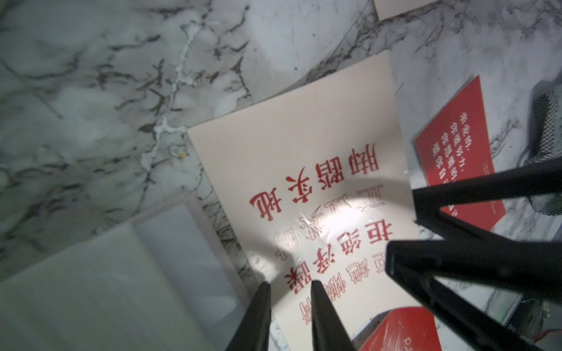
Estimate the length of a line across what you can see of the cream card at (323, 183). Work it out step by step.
True span ≈ 13.4 cm
Opposite edges: (287, 92), (375, 315)
Span in the image = √((375 - 287)² + (315 - 92)²) = 240 px
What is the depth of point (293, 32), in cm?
8.5
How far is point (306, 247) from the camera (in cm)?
9.7
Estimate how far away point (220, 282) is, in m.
0.080
